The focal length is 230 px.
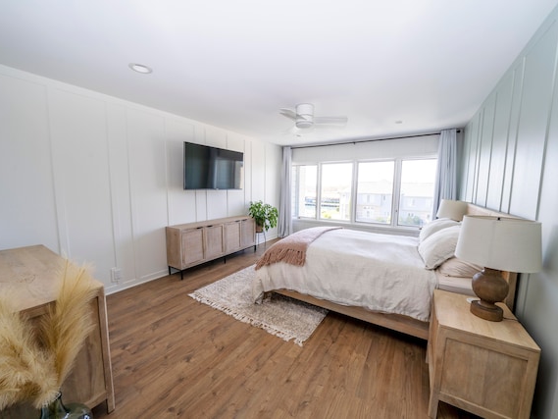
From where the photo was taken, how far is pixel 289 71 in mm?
2087

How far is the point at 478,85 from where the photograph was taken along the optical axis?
236 centimetres

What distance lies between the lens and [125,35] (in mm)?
1631

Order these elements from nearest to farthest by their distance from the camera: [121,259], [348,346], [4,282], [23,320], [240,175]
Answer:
1. [23,320]
2. [4,282]
3. [348,346]
4. [121,259]
5. [240,175]

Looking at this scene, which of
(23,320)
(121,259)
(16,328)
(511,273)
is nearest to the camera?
(16,328)

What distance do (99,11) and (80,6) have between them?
9 centimetres

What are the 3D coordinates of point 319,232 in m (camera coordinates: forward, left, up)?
(3.21, -0.56, -0.31)

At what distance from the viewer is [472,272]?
188 cm

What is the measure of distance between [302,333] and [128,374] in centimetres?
144

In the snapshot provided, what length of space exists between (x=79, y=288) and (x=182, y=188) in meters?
2.95

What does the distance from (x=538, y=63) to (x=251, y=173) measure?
13.9 ft

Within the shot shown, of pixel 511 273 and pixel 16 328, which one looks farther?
pixel 511 273

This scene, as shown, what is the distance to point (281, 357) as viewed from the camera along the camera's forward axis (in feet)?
6.28

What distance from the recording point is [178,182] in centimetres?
361

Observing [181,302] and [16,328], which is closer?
[16,328]

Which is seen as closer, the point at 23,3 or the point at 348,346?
the point at 23,3

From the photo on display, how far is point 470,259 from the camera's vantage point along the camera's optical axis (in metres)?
1.34

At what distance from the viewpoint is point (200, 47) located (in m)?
1.77

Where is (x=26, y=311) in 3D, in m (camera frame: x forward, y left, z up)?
(1.04, 1.15, -0.46)

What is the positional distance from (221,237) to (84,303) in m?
3.04

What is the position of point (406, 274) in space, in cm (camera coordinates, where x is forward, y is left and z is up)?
(203, -111, -57)

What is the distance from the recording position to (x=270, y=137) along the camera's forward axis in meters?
4.93

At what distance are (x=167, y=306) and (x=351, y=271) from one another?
6.86 feet
